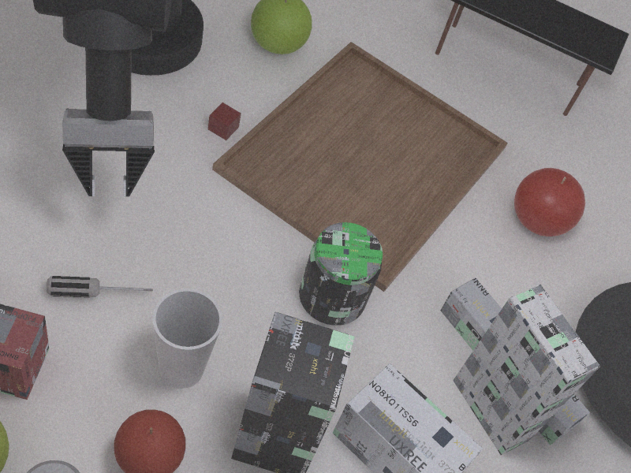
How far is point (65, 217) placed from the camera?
1039 mm

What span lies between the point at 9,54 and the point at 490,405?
725 millimetres

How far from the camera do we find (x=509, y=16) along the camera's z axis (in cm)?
120.4

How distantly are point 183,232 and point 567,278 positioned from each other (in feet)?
1.52

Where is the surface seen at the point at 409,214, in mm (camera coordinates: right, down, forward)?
(115, -27, 1124)

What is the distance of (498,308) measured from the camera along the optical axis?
1.02 m

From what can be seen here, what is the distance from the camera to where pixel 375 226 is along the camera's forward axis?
3.623ft

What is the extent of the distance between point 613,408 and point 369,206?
361mm

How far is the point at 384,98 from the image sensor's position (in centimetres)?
122.5

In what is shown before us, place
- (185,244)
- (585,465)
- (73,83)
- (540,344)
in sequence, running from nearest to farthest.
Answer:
1. (540,344)
2. (585,465)
3. (185,244)
4. (73,83)

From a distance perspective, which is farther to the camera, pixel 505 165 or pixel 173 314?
pixel 505 165

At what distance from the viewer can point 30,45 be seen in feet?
3.85

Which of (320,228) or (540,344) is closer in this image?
(540,344)

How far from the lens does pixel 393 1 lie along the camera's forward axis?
4.404ft

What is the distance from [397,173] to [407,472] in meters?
0.41

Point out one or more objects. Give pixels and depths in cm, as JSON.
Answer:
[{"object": "box", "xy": [524, 369], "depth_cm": 87.8}]

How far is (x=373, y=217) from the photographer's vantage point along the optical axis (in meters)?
1.11

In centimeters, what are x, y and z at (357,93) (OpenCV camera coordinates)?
(5.6, -19.0, 122.3)
